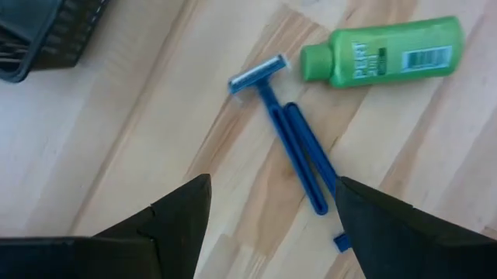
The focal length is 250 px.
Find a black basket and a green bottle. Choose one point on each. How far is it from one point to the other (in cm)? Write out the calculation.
Black basket: at (47, 26), depth ~ 12.2 cm
Green bottle: at (411, 50), depth ~ 15.2 cm
Gap across the image ~ 19.8 cm
Depth gap = 15.2 - 12.2 = 3.0 cm
Straight-line distance = sqrt(gap across the image**2 + depth gap**2) = sqrt(19.8**2 + 3.0**2) = 20.0 cm
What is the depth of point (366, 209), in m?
0.082
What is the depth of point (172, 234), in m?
0.067
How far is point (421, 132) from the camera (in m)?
0.185
